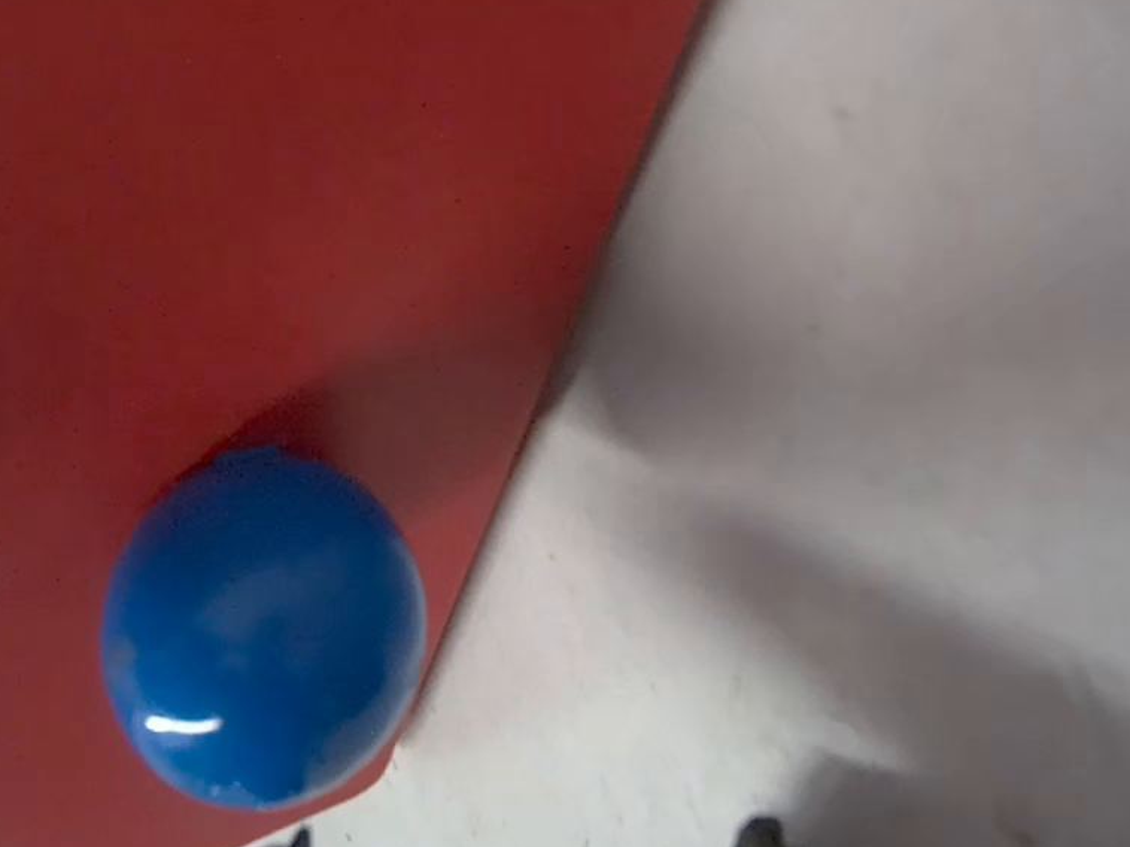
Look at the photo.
[request] Would the blue knob at (x=269, y=592) make it through a 1.9 inches-wide passage? True or false?
[reply] True.
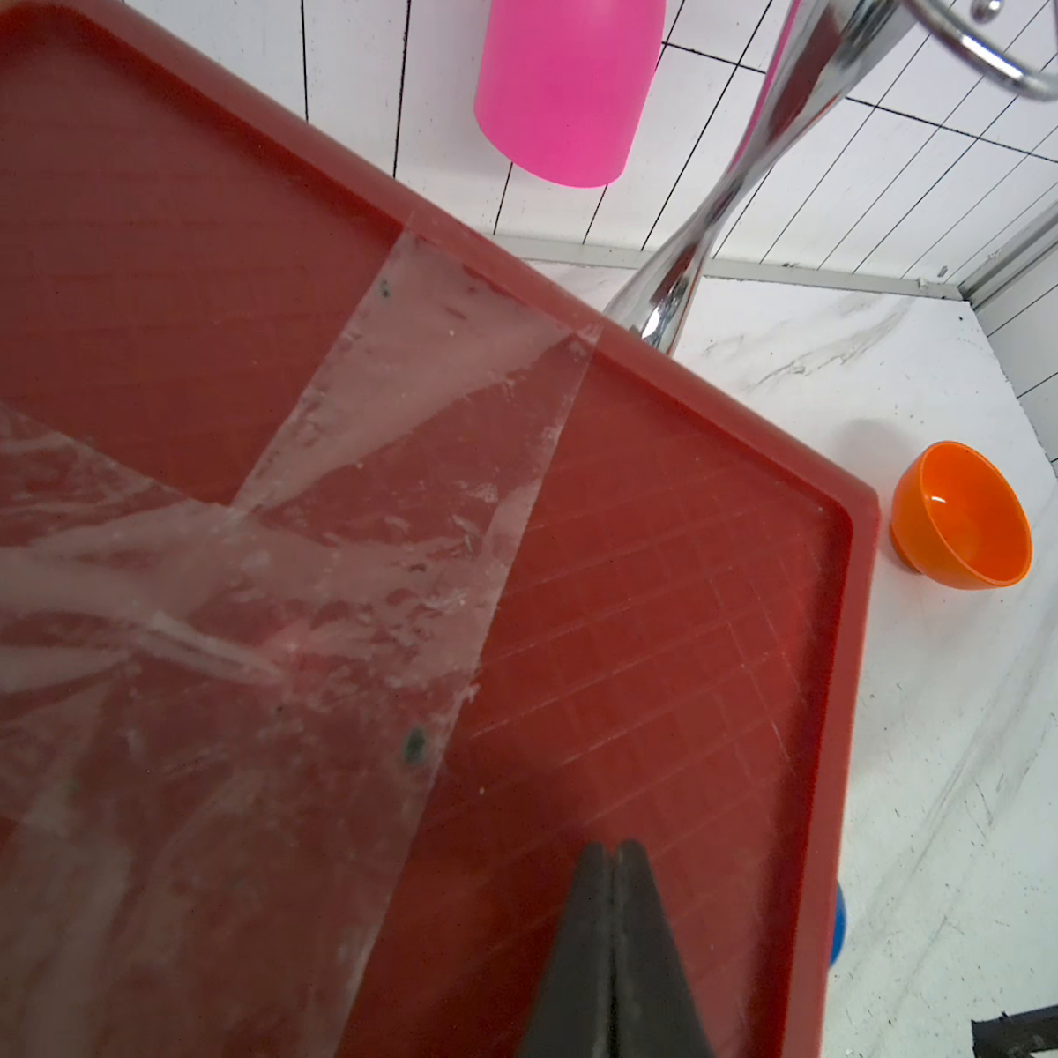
[request] Would the orange bowl make it through a 2.6 inches-wide passage? True or false?
[reply] False.
